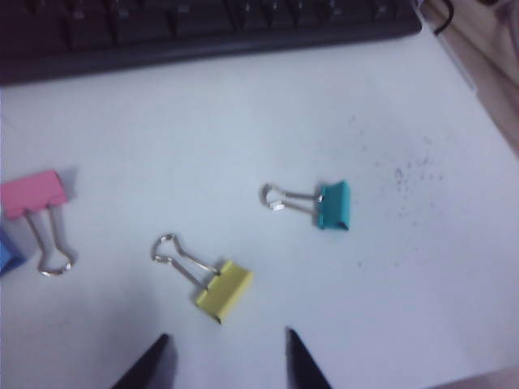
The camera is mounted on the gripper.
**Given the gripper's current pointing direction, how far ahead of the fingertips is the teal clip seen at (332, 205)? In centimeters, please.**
It's 11.0 cm.

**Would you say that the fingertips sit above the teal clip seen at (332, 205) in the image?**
No.

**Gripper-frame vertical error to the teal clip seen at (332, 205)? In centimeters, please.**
It's 2.3 cm down.

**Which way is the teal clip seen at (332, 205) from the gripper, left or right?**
right

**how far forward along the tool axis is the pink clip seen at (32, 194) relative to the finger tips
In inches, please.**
Roughly 3.3 in ahead of the tips.

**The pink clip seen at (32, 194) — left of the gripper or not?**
Yes

